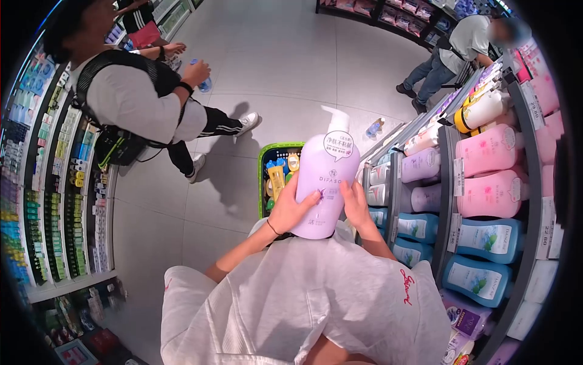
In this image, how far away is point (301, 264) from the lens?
29.0 centimetres

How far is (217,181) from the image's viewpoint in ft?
4.690

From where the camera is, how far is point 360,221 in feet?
1.079

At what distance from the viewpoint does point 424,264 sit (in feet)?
0.973

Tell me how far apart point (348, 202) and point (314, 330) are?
0.230 meters

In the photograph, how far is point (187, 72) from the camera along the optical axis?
1.742ft

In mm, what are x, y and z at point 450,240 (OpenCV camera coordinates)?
(434, 154, 318)

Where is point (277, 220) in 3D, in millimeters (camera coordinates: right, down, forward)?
(-12, 74, 349)

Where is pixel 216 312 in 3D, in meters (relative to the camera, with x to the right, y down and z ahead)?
(-0.086, 0.169, 0.185)

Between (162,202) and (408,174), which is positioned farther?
(162,202)

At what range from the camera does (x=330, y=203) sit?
1.098 feet

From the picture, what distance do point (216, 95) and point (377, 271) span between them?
1850mm

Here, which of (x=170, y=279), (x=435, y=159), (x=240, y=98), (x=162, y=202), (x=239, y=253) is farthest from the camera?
(x=240, y=98)

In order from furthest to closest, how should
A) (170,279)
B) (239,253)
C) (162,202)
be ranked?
1. (162,202)
2. (239,253)
3. (170,279)

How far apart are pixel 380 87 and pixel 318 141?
1812mm

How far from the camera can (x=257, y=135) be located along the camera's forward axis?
59.13 inches

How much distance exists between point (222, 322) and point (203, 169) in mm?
1433

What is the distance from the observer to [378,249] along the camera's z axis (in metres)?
0.338

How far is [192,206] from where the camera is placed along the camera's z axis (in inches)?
55.37

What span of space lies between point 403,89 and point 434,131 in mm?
1461

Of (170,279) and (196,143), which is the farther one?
(196,143)

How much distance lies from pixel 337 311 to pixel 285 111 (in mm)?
1564

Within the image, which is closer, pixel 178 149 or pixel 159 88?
pixel 159 88
